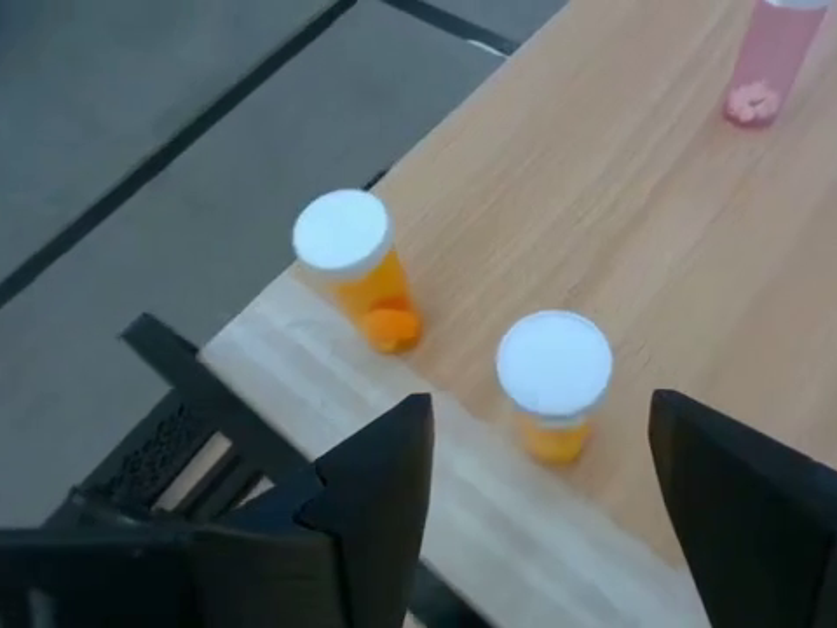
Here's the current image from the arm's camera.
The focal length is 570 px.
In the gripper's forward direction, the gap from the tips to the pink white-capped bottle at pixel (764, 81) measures 15 cm.
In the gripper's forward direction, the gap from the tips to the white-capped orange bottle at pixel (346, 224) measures 6 cm.
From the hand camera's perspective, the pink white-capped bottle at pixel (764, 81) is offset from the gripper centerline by 7 cm up.
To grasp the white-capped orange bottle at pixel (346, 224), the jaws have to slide left.
